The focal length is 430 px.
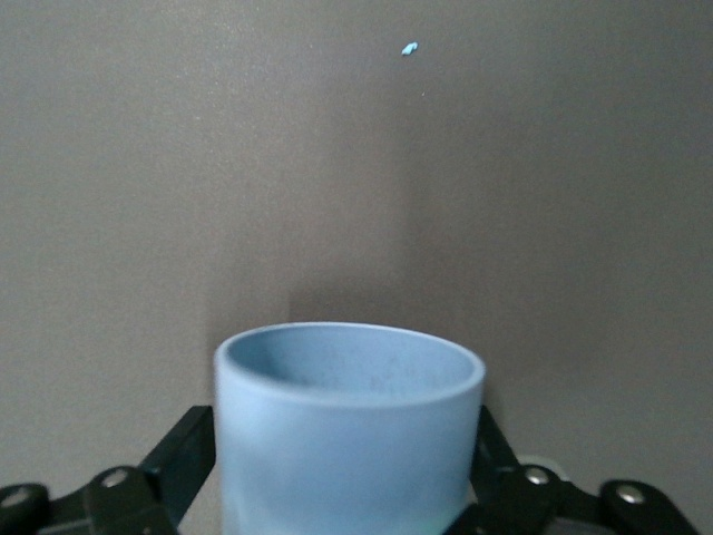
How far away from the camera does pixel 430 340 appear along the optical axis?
162mm

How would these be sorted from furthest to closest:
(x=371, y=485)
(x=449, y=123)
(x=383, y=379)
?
1. (x=449, y=123)
2. (x=383, y=379)
3. (x=371, y=485)

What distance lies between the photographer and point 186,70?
0.182 metres

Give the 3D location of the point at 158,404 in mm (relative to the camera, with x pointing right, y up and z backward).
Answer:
(-80, -53, -169)

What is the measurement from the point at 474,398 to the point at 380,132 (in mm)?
111

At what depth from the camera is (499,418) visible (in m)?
0.169

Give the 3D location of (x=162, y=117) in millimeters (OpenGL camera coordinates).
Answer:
(-83, 64, -180)

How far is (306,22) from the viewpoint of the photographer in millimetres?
184

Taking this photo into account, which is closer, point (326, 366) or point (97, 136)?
point (326, 366)

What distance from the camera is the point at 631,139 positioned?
0.585ft

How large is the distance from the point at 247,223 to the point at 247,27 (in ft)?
0.281

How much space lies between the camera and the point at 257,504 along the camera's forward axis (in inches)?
4.37

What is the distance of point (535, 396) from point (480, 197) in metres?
0.082

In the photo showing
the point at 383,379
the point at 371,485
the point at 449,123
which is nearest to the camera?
the point at 371,485

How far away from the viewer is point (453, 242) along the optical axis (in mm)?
175

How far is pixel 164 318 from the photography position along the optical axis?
17.3 centimetres

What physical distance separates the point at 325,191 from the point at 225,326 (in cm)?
6.8

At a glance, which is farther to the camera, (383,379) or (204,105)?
(204,105)

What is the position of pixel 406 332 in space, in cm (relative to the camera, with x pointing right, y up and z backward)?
(1.8, -2.4, -16.4)

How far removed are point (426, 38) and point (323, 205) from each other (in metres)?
0.085

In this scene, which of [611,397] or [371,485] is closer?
[371,485]

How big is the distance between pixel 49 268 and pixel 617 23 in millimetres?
260

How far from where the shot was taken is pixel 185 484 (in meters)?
0.128
